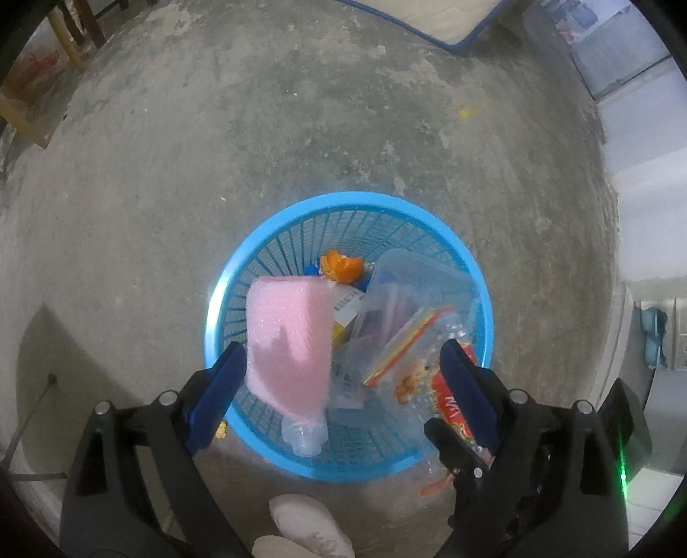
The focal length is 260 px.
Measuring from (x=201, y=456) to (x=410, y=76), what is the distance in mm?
918

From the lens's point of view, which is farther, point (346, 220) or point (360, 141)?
point (360, 141)

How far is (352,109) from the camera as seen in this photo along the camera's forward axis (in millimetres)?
448

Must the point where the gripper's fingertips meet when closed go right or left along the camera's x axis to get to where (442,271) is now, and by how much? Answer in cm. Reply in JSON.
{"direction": "right", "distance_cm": 9.6}

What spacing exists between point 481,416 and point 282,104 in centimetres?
54.0

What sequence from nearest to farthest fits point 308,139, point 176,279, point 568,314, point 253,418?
point 253,418 → point 176,279 → point 308,139 → point 568,314

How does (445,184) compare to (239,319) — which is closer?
(239,319)

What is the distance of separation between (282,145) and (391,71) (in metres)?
0.342

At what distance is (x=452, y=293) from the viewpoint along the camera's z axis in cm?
24.8

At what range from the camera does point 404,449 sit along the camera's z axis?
0.209 meters

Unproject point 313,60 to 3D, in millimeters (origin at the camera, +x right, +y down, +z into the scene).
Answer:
(-70, -479, 444)

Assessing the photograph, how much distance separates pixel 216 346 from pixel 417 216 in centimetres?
19.3

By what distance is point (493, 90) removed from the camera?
0.553 m

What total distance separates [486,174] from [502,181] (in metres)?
0.052

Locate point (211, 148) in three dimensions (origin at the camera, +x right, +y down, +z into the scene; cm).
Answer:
(-23.7, -22.5, 38.9)

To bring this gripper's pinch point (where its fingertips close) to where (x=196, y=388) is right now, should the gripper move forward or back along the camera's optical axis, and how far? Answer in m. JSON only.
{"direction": "back", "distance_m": 0.055}

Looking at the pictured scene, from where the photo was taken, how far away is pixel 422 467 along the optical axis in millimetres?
416

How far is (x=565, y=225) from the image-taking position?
56.3 cm

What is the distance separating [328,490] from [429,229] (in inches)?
19.14

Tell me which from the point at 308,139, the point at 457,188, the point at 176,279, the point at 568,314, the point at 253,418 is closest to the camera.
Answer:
the point at 253,418

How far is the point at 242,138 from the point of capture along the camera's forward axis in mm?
402

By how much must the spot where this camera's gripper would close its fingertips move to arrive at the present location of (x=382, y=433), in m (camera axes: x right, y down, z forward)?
(0.040, 0.133, 0.110)

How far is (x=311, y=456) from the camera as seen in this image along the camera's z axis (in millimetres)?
183

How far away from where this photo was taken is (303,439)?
0.179 metres

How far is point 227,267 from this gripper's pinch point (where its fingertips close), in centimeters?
11.0

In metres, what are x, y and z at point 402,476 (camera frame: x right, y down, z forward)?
(0.116, 0.405, 0.406)

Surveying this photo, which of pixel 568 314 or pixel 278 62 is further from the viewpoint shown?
pixel 568 314
